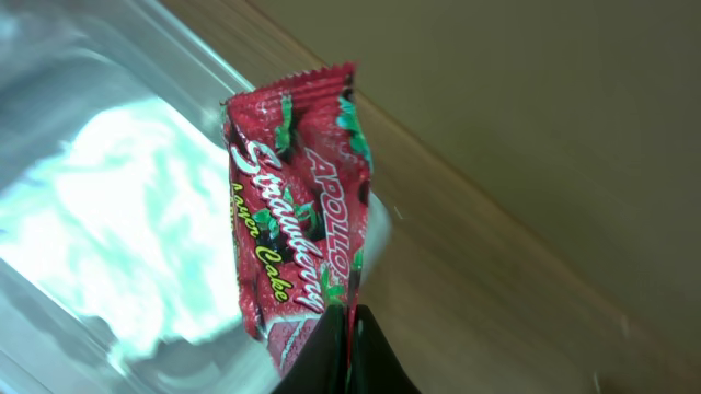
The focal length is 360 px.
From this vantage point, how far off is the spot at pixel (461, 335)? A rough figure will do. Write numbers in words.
Thirty-three centimetres.
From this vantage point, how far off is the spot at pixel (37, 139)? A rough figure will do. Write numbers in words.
Twenty-seven centimetres.
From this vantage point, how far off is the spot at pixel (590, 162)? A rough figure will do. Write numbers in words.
Twenty-nine centimetres.
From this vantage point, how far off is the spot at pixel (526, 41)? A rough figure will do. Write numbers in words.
Twenty-five centimetres.
